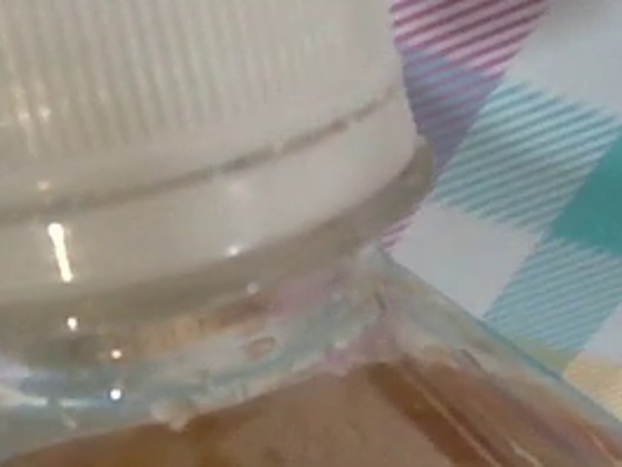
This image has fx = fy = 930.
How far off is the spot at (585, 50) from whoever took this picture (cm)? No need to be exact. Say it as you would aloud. fifty-one centimetres
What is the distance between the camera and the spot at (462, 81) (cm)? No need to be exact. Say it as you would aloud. fifty-one centimetres
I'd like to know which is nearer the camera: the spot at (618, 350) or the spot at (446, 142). the spot at (446, 142)
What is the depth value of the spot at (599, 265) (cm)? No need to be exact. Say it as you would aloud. sixty-one centimetres
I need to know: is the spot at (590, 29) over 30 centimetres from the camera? yes
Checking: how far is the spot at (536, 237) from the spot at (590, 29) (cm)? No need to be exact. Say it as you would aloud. fourteen centimetres
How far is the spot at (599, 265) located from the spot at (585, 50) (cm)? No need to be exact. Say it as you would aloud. seventeen centimetres
